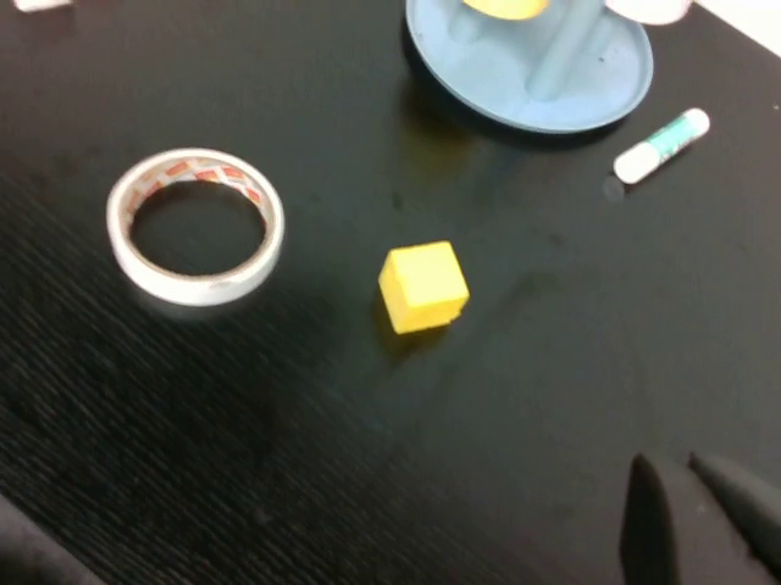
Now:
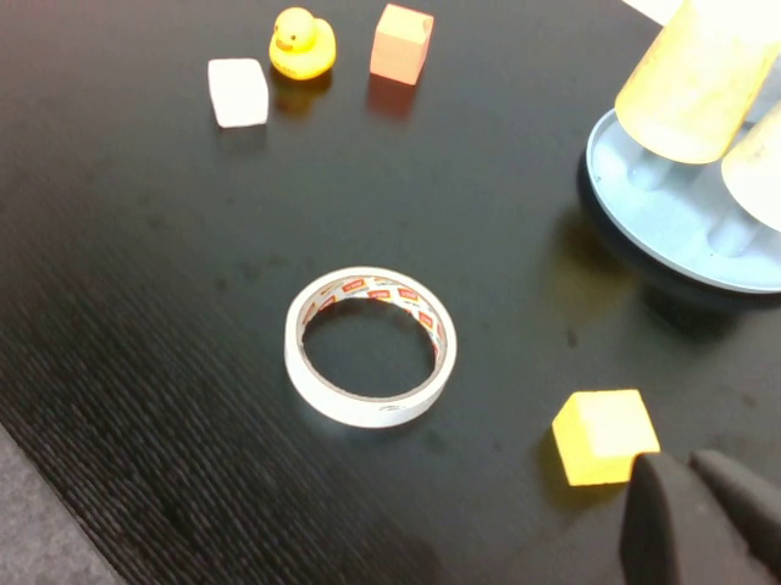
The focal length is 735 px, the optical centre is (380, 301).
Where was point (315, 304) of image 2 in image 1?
[139, 191]
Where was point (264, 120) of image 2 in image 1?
[71, 1]
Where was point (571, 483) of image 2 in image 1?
[398, 332]
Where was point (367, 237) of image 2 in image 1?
[189, 116]
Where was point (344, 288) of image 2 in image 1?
[168, 172]
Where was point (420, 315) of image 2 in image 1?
[248, 191]
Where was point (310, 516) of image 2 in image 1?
[154, 392]
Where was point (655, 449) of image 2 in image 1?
[464, 292]
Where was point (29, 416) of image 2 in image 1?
out of view
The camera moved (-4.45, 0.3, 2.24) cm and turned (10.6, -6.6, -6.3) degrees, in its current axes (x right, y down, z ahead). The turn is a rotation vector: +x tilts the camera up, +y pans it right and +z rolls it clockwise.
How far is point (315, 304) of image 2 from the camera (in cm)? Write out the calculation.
Same point in image 1: (139, 191)
Lens distortion: small
Corrected for the turn = (139, 191) rotated by (-10.6, 6.6, 6.3) degrees = (238, 309)
Shift in x = 238 − 315 = -77 px
Pixels from centre = 238 − 380 = -142 px
Depth = (focal length × move right − pixels from centre × move ahead) ÷ shift = (735 × (-4.45) − (-142) × 2.24) ÷ (-77) = (-3270.75 − (-318.08)) ÷ (-77) = -2952.67 ÷ (-77) = 38.3 cm
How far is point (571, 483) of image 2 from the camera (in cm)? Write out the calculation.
Same point in image 1: (398, 332)
Lens distortion: small
Corrected for the turn = (398, 332) rotated by (-10.6, 6.6, 6.3) degrees = (474, 478)
Shift in x = 474 − 571 = -97 px
Pixels from centre = 474 − 380 = 94 px
Depth = (focal length × move right − pixels from centre × move ahead) ÷ shift = (735 × (-4.45) − 94 × 2.24) ÷ (-97) = (-3270.75 − 210.56) ÷ (-97) = -3481.31 ÷ (-97) = 35.9 cm
